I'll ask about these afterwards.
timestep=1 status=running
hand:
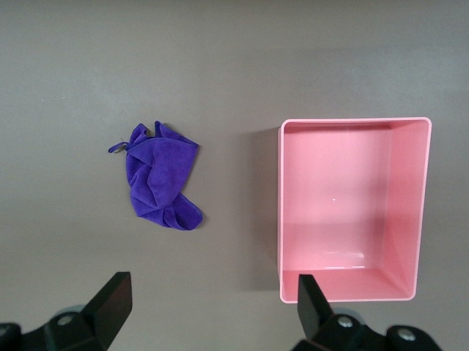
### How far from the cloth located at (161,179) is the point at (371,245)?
0.446 metres

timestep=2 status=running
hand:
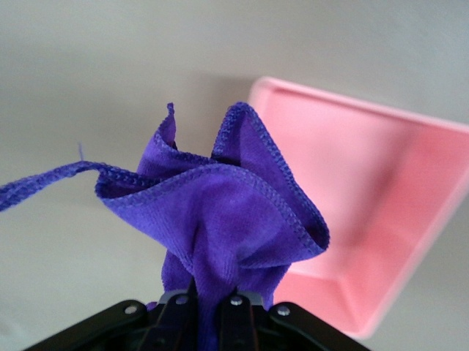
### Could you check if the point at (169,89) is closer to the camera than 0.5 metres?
yes

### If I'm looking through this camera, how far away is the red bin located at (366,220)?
0.442 metres

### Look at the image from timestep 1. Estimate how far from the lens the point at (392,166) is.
0.552 metres

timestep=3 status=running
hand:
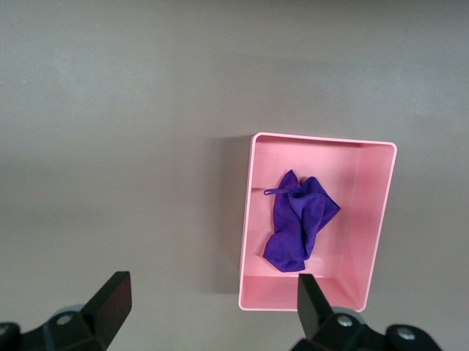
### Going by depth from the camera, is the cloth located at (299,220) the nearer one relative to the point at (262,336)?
yes

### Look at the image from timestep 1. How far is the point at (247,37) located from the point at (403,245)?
0.485 metres

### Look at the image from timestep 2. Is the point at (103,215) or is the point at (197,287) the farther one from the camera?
the point at (103,215)

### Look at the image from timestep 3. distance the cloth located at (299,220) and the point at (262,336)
0.306 metres

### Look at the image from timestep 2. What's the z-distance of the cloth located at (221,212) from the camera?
0.145 metres

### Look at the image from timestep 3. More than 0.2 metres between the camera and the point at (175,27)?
yes

